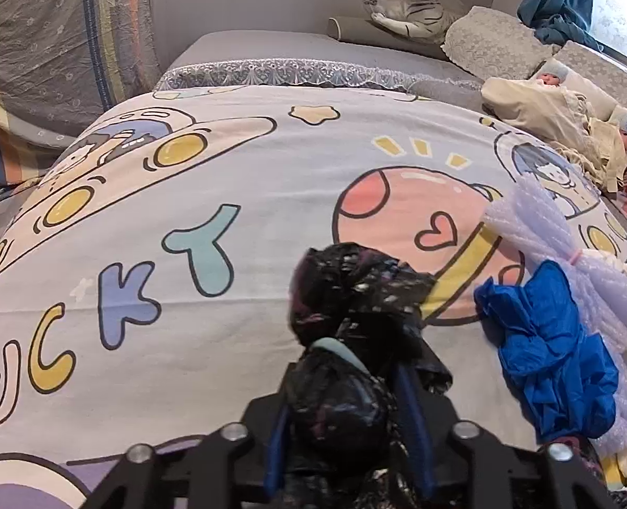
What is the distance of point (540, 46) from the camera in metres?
1.053

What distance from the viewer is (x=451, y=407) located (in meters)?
0.081

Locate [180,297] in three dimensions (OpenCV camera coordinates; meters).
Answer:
(-0.070, 0.021, 0.159)

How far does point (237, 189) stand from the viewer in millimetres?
222

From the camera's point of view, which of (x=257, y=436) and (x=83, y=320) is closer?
(x=257, y=436)

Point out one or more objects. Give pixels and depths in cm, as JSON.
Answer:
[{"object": "black plastic bag", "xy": [348, 407], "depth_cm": 8.3}]

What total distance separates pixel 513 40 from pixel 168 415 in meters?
1.975

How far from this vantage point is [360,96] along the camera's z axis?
0.379m

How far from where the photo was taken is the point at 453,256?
0.655ft

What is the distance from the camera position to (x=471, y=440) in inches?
2.48

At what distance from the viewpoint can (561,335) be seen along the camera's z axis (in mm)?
125

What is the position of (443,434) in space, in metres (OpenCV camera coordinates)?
(0.033, 0.047, 0.070)

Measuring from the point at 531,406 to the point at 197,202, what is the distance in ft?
0.782

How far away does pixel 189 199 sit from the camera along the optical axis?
0.213 metres

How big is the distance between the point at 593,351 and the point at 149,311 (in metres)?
0.227

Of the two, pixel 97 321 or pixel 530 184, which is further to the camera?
pixel 530 184

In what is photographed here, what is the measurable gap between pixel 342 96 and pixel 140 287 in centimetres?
33.2

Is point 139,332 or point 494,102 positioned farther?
point 494,102
